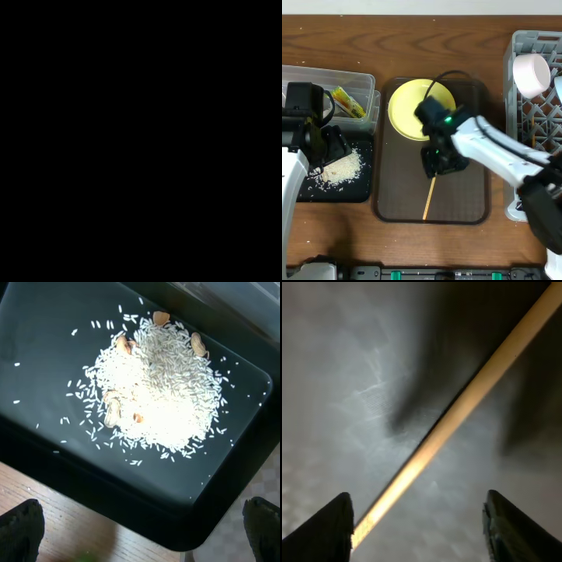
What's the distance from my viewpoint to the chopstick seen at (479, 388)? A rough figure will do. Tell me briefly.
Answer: 97 mm from the camera.
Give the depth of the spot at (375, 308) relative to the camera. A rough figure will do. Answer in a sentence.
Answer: The depth is 90 mm.
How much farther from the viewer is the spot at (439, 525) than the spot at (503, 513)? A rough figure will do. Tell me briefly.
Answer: Around 63 mm deeper.
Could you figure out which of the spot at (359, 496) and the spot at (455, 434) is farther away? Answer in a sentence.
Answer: It's the spot at (359, 496).
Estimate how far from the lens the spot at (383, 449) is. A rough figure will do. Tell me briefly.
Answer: 121 mm, roughly.
